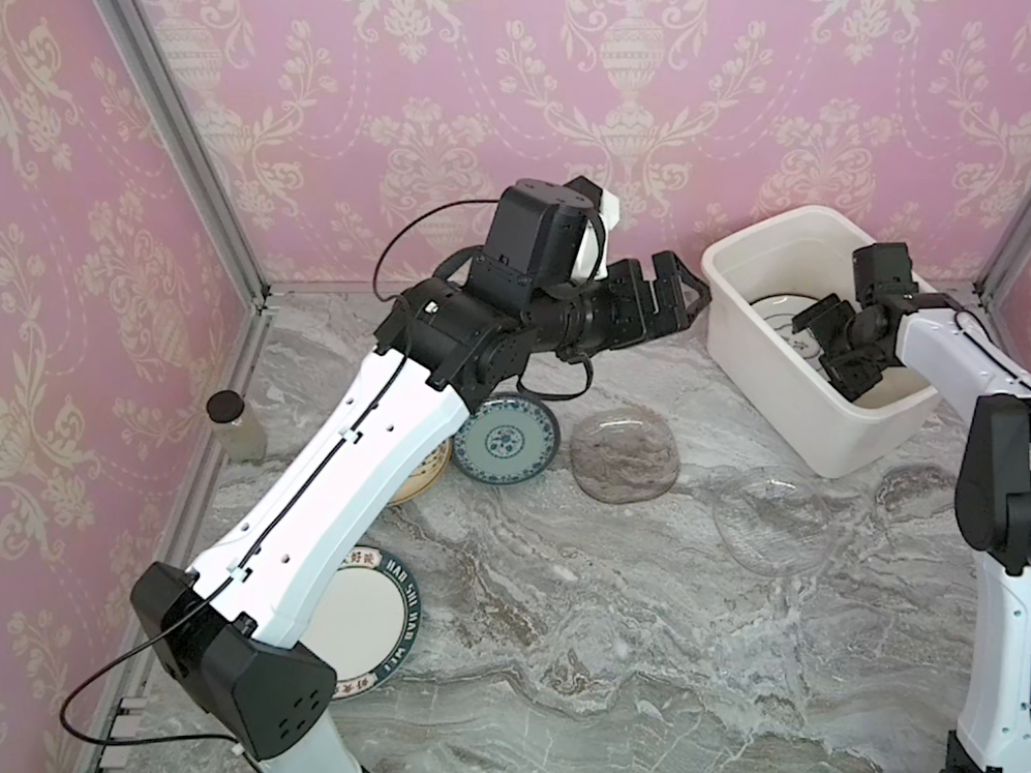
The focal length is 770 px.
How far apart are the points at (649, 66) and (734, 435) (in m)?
0.502
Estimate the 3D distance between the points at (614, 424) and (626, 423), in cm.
1.7
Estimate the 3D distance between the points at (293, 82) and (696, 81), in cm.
52.3
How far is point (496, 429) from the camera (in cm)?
106.5
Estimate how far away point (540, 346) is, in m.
0.574
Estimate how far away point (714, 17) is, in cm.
93.1
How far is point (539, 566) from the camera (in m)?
0.937
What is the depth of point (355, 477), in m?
0.455
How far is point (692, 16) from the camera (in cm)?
92.8
